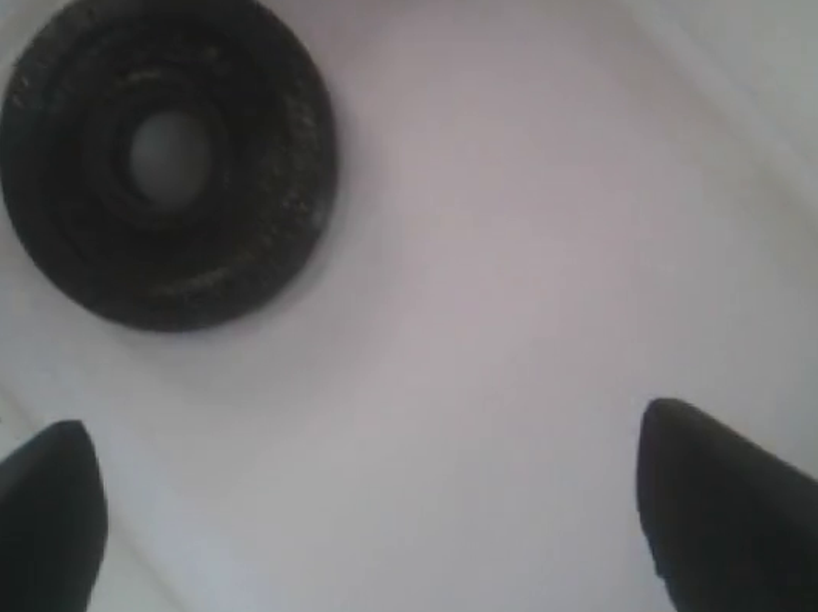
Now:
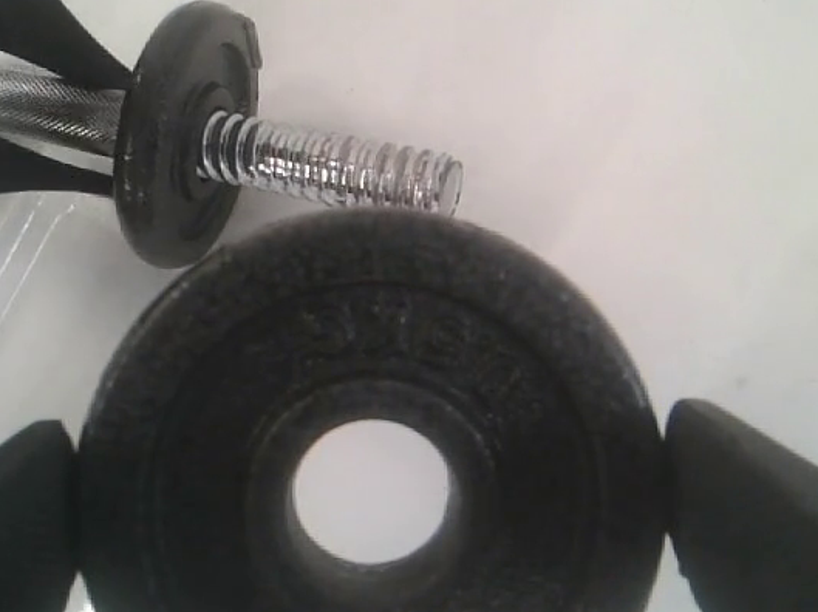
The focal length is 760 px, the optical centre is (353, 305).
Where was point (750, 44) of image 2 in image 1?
out of view
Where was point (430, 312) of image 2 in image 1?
moved
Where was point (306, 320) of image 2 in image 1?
moved
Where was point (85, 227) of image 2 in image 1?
out of view
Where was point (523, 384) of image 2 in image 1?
moved
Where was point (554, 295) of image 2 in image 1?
moved
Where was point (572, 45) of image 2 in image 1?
out of view
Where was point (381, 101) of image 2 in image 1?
out of view
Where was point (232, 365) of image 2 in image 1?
moved
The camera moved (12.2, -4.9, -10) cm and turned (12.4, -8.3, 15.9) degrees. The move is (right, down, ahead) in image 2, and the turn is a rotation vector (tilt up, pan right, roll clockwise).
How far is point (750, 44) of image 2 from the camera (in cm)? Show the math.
Same point in image 1: out of view, so can't triangulate
Depth ≈ 27.0 cm
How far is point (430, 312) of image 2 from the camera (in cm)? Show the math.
Same point in image 1: it moved, so can't triangulate
Depth ≈ 9.6 cm
